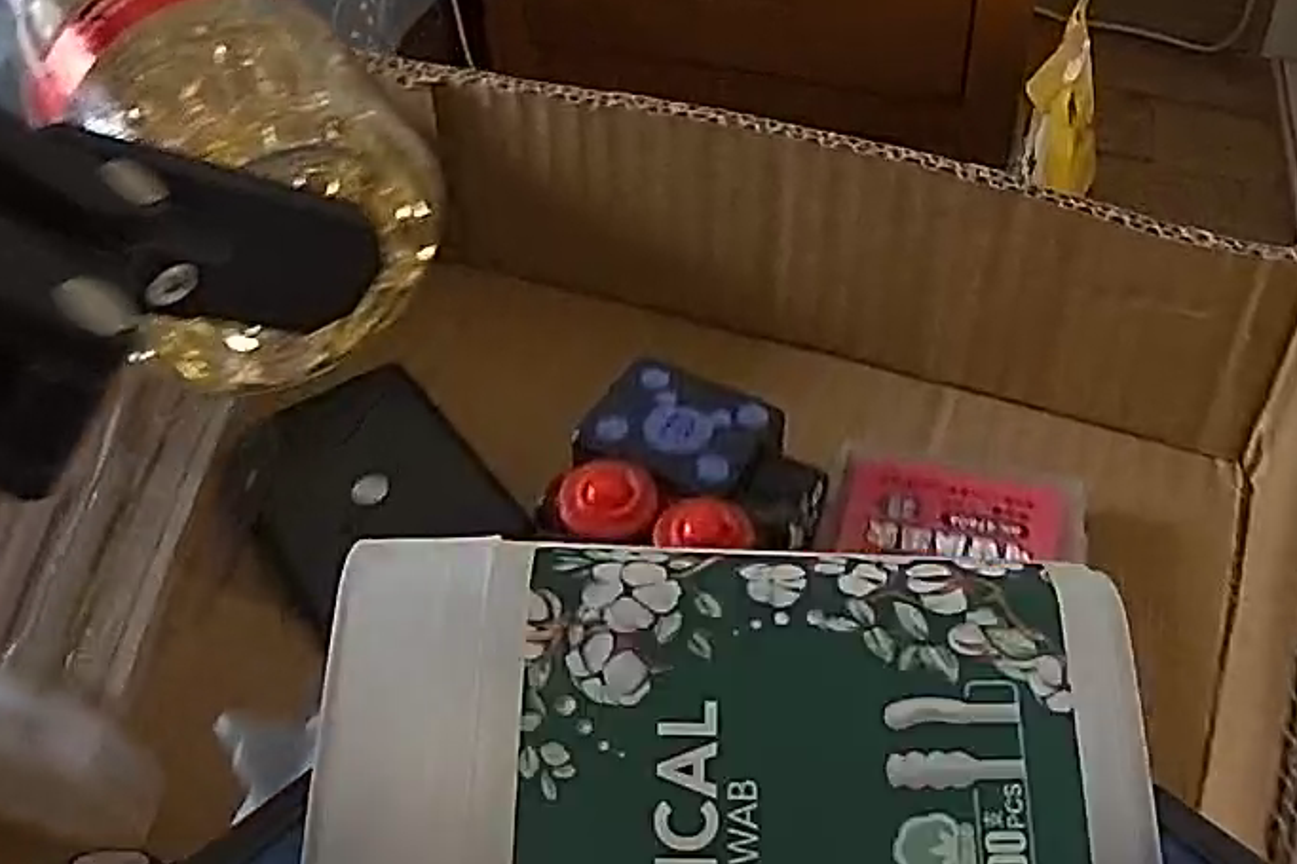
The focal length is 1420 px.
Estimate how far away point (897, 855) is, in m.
0.115
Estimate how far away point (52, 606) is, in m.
0.226
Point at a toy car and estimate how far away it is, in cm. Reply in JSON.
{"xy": [678, 460], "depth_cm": 28.0}
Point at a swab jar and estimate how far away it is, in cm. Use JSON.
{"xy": [756, 840], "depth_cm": 11.5}
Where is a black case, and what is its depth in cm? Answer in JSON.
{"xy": [376, 498], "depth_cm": 29.3}
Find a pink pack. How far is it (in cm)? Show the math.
Position in the image: (961, 517)
Edge pixels: (829, 501), (1082, 520)
Size in pixels = √((1082 − 829)² + (520 − 501)²) = 254 px
Real size ≈ 5.4 cm
Distance = focal length × real size ÷ size in pixels = 1420 × 5.4 ÷ 254 = 30.2 cm
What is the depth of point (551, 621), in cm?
12.4
